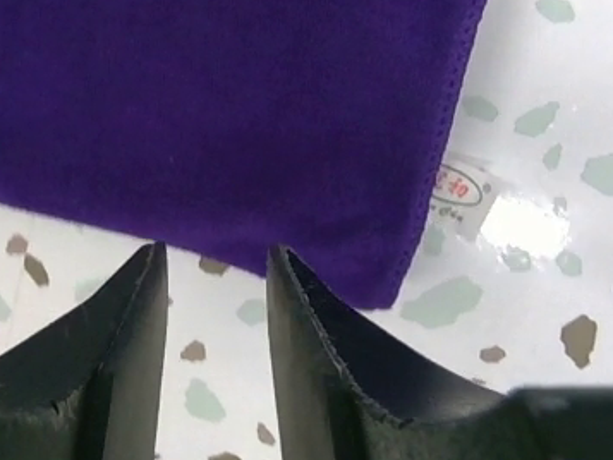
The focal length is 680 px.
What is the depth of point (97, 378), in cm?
7.7
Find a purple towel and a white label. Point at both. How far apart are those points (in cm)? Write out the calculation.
Purple towel: at (170, 11), depth ≈ 21.1 cm
White label: at (466, 191), depth ≈ 22.2 cm
Gap in the image plane ≈ 11.2 cm
Depth gap = 22.2 - 21.1 = 1.1 cm
Straight-line distance = sqrt(gap in the image plane^2 + depth gap^2) = sqrt(11.2^2 + 1.1^2) = 11.3 cm
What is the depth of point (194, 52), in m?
0.213
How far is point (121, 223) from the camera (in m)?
0.240
